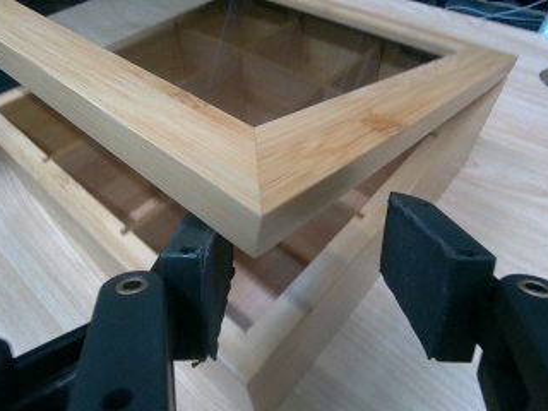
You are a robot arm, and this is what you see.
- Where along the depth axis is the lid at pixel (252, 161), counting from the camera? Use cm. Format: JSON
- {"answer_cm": 8.7}
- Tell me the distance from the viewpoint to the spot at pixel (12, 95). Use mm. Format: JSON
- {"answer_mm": 226}
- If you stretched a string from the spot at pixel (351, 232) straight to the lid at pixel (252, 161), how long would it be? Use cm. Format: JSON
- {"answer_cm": 7.6}
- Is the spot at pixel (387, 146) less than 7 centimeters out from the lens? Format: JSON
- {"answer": false}
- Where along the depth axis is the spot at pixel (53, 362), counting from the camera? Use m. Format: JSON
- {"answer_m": 0.061}
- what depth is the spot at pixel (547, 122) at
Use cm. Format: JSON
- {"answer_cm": 30.9}
